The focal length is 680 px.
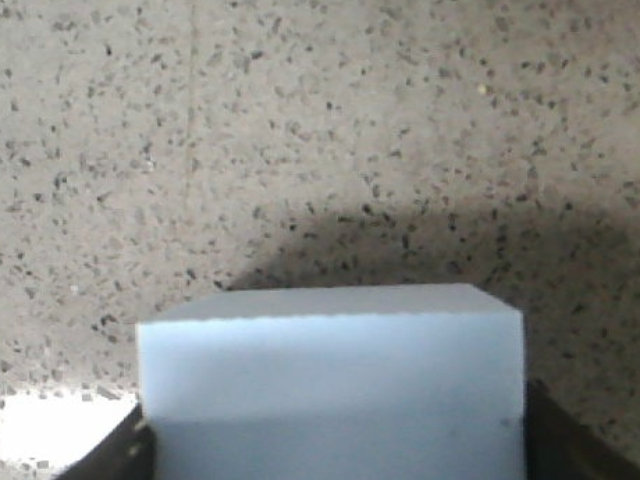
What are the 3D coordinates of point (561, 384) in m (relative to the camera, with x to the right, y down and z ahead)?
(0.057, 0.034, 0.160)

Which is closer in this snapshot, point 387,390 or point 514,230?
point 387,390

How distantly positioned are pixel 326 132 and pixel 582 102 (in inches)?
2.36

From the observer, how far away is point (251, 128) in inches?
6.53

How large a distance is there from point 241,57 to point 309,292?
5.9 centimetres

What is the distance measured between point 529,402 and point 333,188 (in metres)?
0.076

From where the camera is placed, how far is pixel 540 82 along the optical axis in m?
0.161

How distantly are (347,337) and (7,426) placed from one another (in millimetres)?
109

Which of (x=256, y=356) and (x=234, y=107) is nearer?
(x=256, y=356)

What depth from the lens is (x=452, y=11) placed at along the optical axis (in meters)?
0.162

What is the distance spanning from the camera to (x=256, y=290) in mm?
166

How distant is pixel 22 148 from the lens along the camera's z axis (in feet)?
0.558

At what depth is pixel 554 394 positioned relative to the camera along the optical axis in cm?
16.0

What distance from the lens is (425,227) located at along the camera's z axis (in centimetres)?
16.3

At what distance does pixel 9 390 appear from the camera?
0.558 ft

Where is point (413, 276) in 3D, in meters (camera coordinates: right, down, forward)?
(0.022, 0.009, 0.163)

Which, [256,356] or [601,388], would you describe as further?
[601,388]

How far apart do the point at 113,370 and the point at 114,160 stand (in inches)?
2.02

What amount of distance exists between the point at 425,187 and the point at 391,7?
4.3cm

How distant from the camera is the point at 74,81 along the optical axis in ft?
0.555

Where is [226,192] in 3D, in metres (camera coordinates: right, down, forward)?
(-0.023, -0.011, 0.166)
